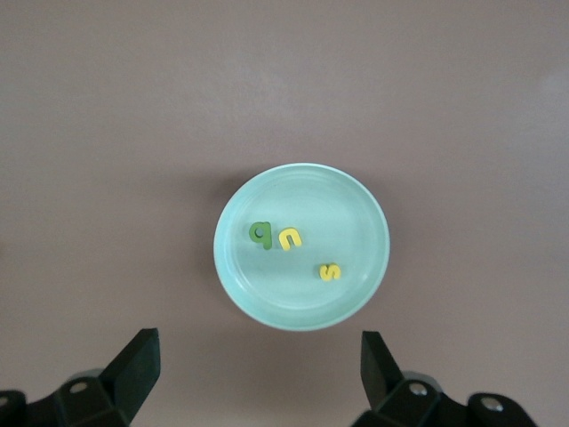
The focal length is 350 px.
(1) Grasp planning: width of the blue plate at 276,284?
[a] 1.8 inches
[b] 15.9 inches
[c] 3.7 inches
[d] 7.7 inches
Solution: [d]
